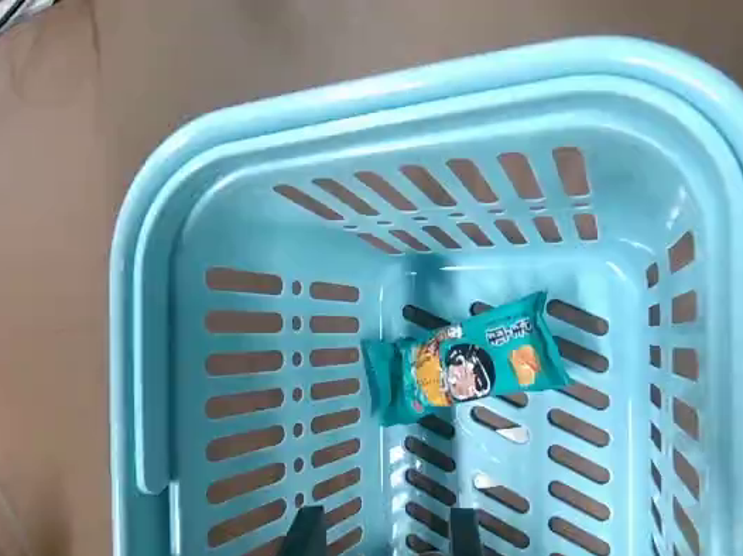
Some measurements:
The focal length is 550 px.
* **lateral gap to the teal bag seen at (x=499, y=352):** 5 centimetres to the right
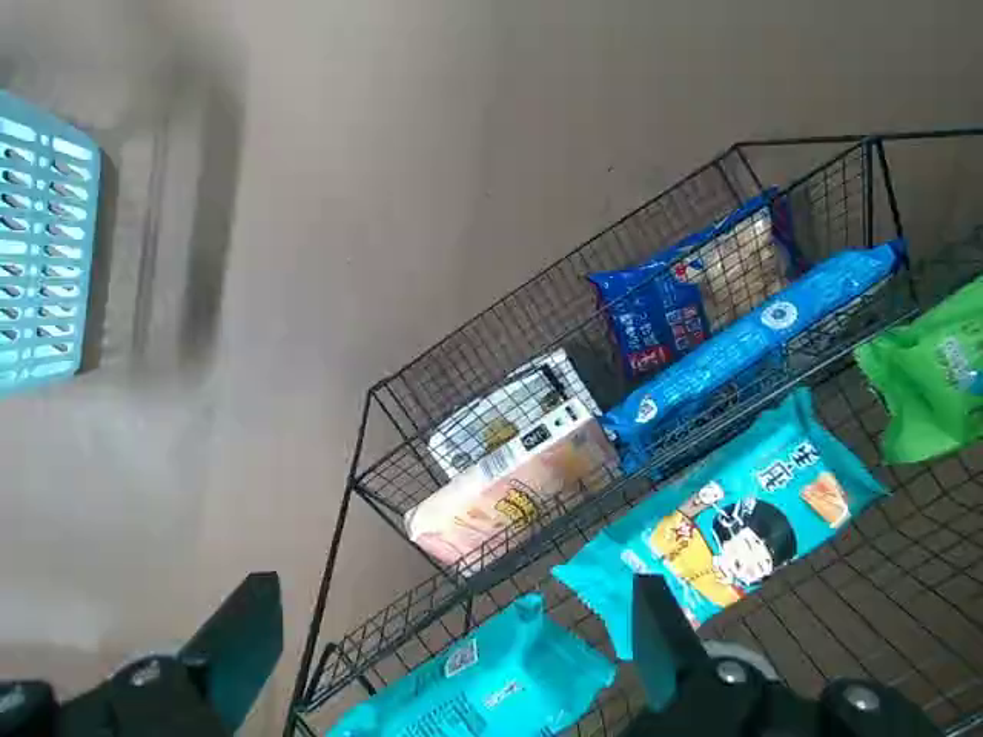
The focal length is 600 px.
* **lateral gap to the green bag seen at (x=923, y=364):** 16 centimetres to the right
